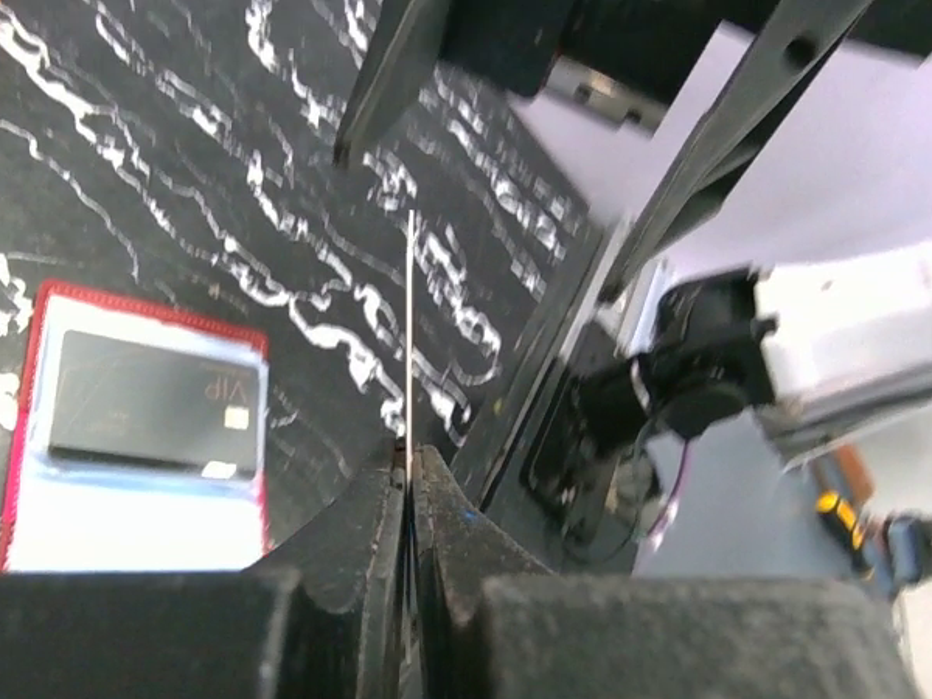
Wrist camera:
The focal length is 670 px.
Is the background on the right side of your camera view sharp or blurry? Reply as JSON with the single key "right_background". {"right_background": "blurry"}
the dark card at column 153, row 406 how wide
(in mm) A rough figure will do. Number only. 50
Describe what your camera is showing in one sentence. A dark gripper holds a thin, needle-like object upright over a black surface with white marble veining, beside a dark card in a red-edged holder, with blurry robotic equipment in the background.
